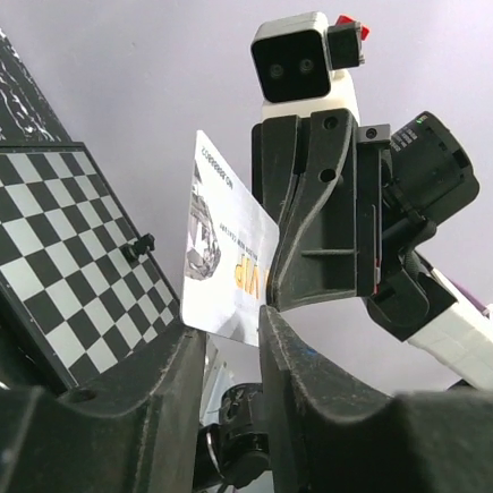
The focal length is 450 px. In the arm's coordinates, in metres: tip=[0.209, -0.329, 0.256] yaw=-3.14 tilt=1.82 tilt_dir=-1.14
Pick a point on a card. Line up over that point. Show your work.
Card: pixel (234, 236)
Spot straight below the gripper: left of the picture
Error right in the picture ≈ -0.023 m (measured in the arm's xy plane; from this camera angle, the point appears right of the landing spot)
Error up in the picture ≈ 0.004 m
Picture right, in the arm's axes = (cos(yaw), sin(yaw)) = (cos(-3.14), sin(-3.14)) = (-1.000, -0.002)
Picture up, in the arm's axes = (-sin(yaw), cos(yaw)) = (0.002, -1.000)
Move = error right × picture right + error up × picture up = -0.023 × (-1.000, -0.002) + 0.004 × (0.002, -1.000) = (0.023, -0.004) m
Goal = tip + move = (0.209, -0.329) + (0.023, -0.004) = (0.232, -0.333) m
Distance to move = √(0.023² + (-0.004)²) = 0.023 m
Lined up already (within 0.02 m)? 0.023 ≥ 0.02, so no
